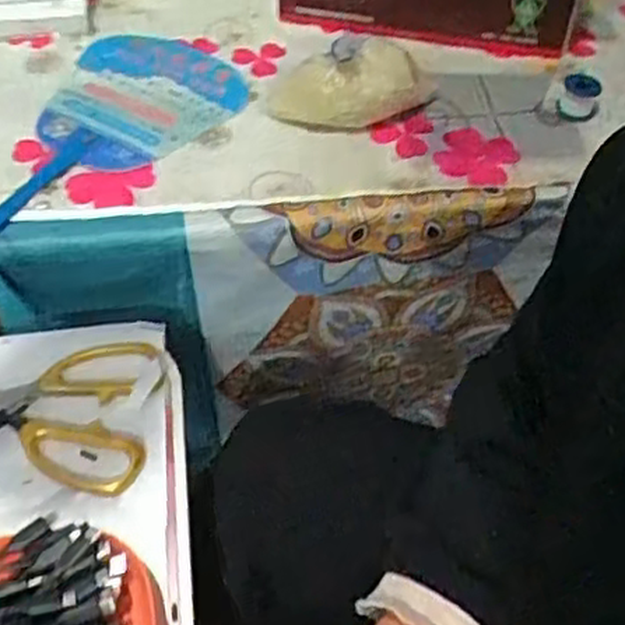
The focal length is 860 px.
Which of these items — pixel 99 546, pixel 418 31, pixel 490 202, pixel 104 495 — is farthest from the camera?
pixel 418 31

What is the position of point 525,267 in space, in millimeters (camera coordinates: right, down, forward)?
(175, -37, 708)

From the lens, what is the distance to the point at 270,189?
0.649 metres

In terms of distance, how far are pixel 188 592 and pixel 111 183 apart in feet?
1.028

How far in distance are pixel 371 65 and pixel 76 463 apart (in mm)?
361

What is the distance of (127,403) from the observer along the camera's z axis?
1.798ft

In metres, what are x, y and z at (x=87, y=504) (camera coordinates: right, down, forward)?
(-0.132, 0.113, 0.507)

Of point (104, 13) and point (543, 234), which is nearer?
point (543, 234)

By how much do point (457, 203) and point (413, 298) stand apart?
0.107m

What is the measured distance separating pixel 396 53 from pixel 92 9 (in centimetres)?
29.6

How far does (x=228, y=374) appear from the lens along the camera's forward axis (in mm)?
771

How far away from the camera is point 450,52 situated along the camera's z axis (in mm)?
721

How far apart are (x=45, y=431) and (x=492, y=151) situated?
1.276ft

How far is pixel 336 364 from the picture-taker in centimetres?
78.0

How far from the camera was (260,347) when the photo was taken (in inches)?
29.13

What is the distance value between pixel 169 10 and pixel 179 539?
489 mm

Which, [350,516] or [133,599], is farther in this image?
[350,516]

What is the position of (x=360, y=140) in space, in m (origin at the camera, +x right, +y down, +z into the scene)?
(0.037, -0.135, 0.673)

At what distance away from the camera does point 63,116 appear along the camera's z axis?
68.0 cm

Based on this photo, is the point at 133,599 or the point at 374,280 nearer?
the point at 133,599

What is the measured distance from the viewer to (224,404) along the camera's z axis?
0.810 meters

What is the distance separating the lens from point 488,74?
720 mm

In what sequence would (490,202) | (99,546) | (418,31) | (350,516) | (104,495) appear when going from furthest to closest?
(418,31) → (490,202) → (350,516) → (104,495) → (99,546)
